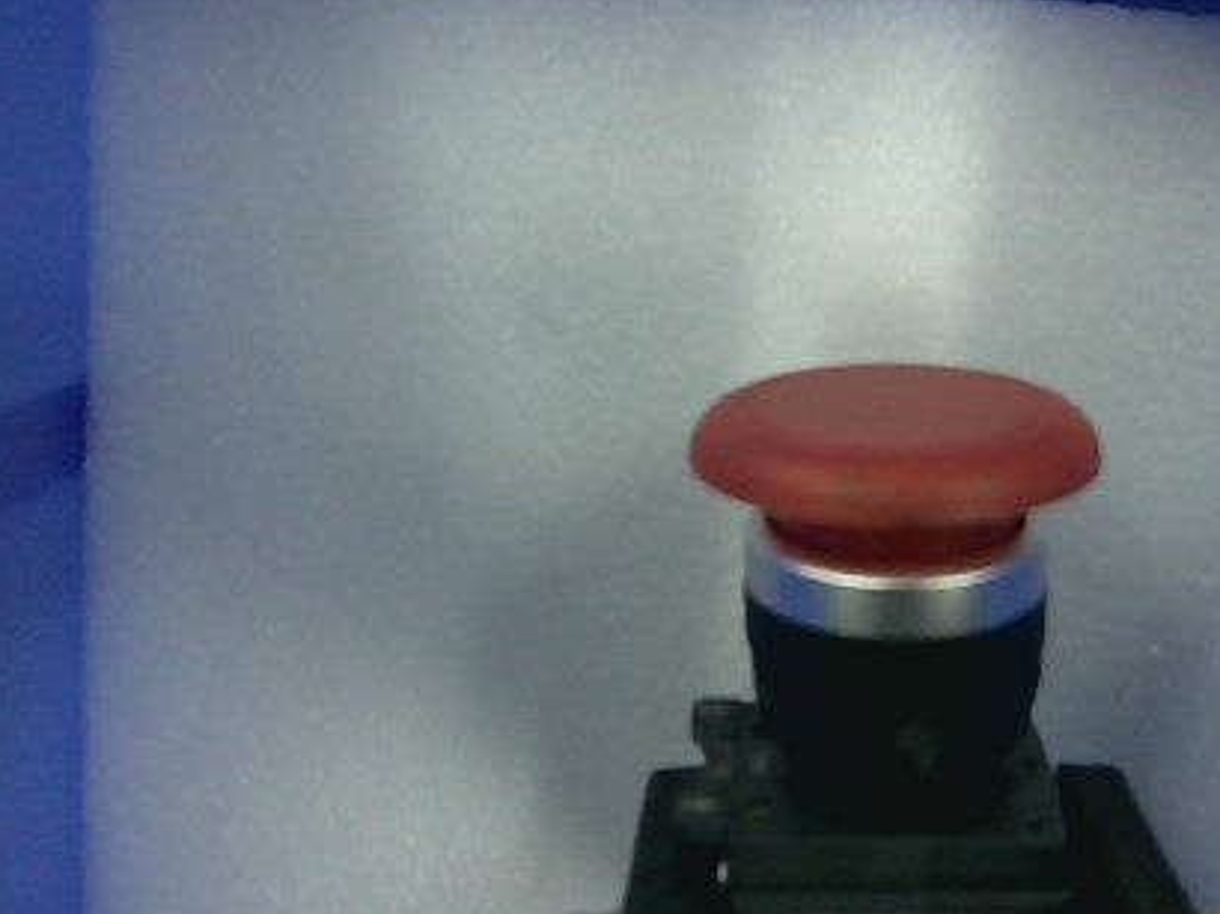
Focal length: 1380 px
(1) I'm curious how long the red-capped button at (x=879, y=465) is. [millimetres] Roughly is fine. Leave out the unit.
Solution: 41
